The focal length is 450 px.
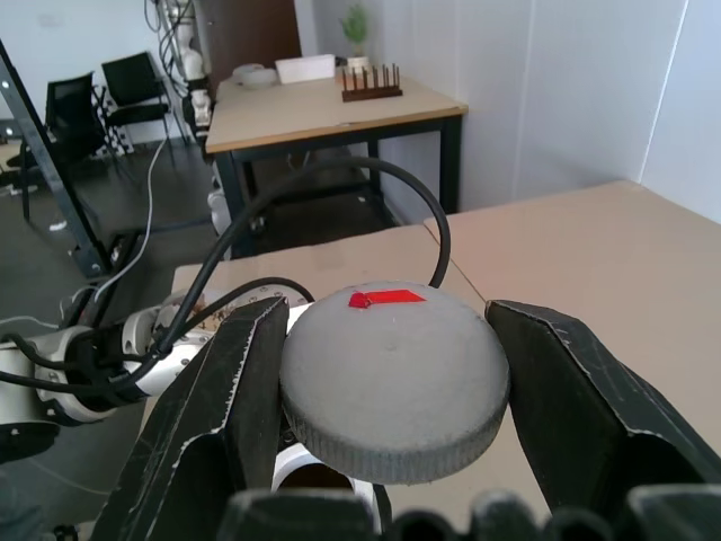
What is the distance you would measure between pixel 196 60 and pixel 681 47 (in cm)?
128.3

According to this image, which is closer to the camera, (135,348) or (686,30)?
(135,348)

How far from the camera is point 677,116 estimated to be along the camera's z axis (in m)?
0.696

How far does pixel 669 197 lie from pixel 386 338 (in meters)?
0.844

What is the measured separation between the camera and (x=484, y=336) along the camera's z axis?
92 mm

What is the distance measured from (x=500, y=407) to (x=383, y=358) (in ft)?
0.076

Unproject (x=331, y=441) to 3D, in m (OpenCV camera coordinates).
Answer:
(-0.004, 0.029, 0.076)

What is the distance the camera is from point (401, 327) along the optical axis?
0.094 meters

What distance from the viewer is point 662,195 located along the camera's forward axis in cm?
75.2

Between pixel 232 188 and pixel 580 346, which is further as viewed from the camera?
pixel 232 188

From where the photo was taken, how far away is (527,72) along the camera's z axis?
97.9 cm

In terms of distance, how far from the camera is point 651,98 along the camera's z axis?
0.727 meters

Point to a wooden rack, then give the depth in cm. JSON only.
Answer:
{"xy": [372, 82], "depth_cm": 141.8}

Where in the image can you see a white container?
(305,68)

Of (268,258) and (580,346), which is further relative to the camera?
(268,258)

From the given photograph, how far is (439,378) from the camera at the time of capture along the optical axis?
8.3 centimetres

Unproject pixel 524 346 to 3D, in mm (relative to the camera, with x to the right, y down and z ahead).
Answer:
(32, 14, 83)

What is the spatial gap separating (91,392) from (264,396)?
24.4 cm

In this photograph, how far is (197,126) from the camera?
1.473 m
